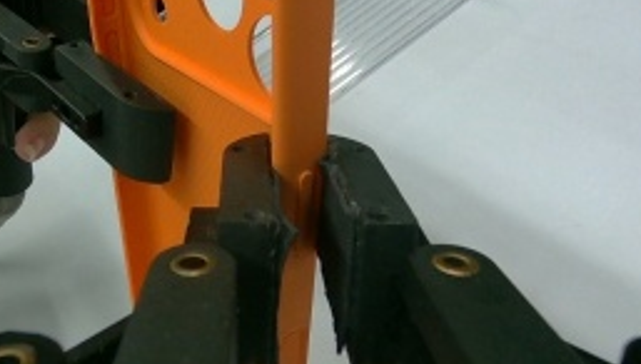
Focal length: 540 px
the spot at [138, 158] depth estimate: 5 in.
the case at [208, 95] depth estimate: 5 in.
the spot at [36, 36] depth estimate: 5 in.
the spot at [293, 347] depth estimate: 4 in.
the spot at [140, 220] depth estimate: 6 in.
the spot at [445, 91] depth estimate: 13 in.
